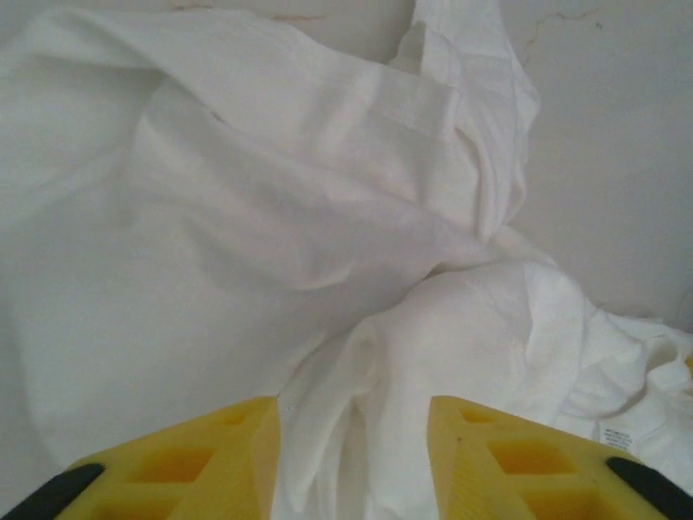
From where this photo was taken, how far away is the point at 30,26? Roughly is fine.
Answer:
The point at 30,26 sits about 16cm away.
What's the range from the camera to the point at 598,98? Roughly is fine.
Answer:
Close to 31cm.
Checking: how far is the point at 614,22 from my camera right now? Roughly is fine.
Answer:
32cm from the camera.
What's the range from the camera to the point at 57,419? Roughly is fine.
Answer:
Its depth is about 16cm.
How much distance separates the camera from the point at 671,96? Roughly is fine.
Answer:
It's 36cm away.
